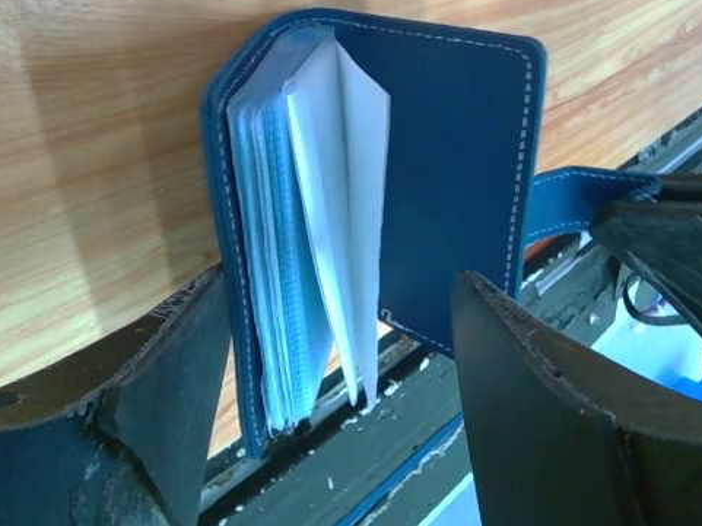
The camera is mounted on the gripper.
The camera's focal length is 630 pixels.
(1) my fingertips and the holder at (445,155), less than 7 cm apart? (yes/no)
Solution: yes
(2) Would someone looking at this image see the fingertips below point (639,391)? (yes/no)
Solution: no
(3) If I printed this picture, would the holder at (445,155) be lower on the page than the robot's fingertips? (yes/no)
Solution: no
